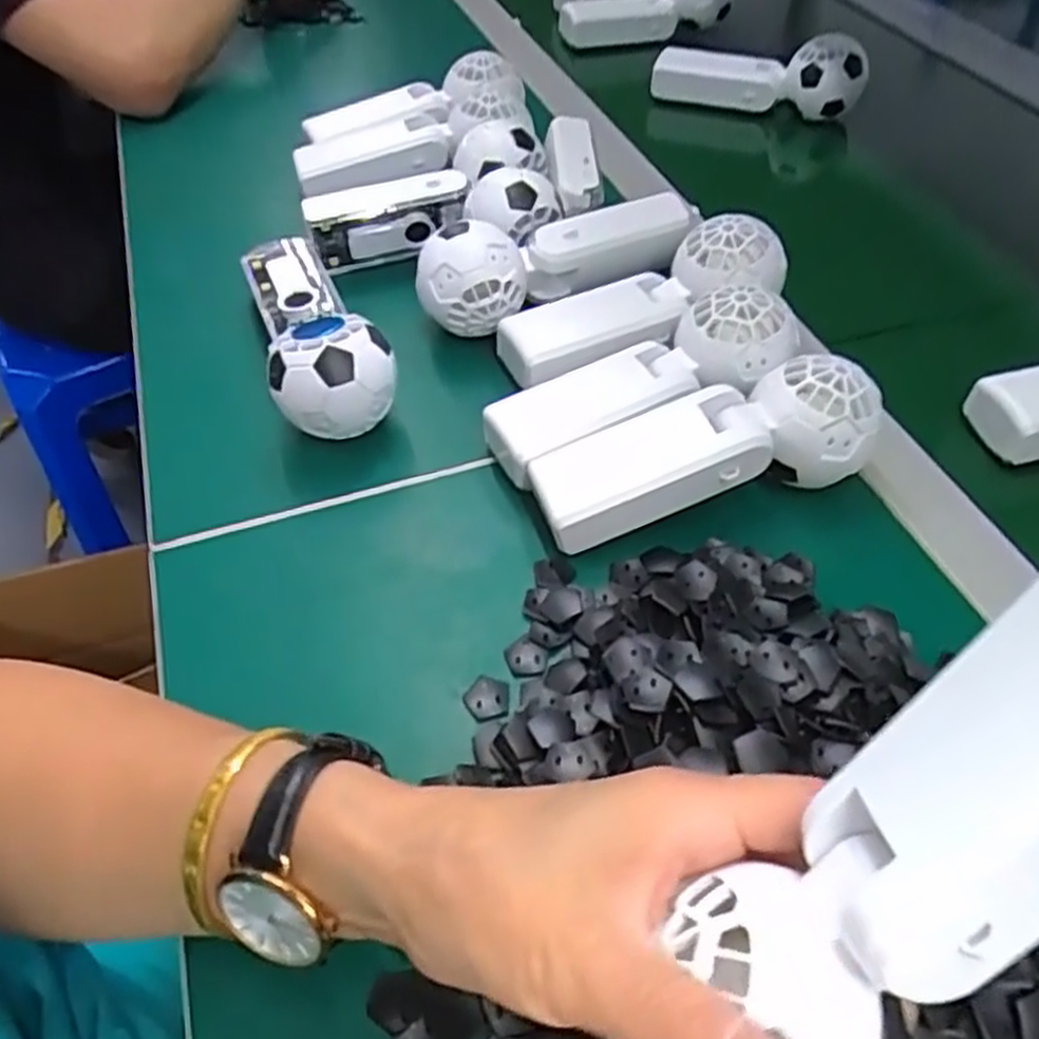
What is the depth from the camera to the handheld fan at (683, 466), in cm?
38.2
